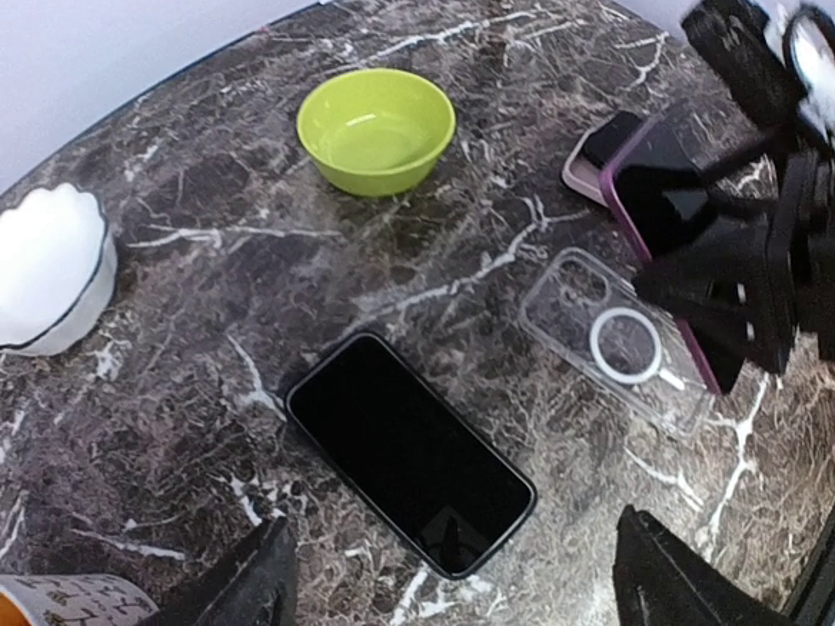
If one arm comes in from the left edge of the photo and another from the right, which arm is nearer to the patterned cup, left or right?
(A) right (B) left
B
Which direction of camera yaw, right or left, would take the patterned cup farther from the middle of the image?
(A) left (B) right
B
